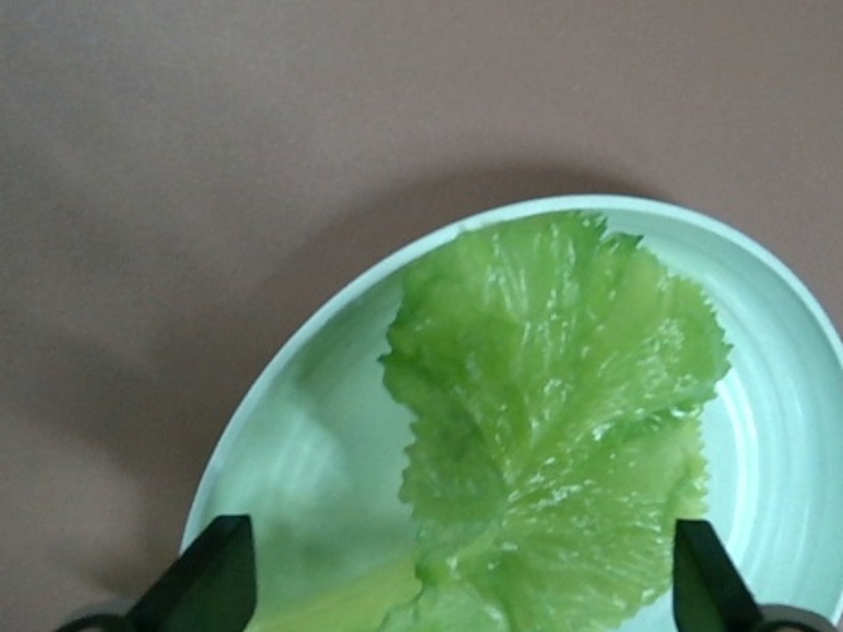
In the end effector's own frame, reaching the plate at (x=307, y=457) takes a move of 3.9cm left, 2.0cm up and 1.4cm forward.
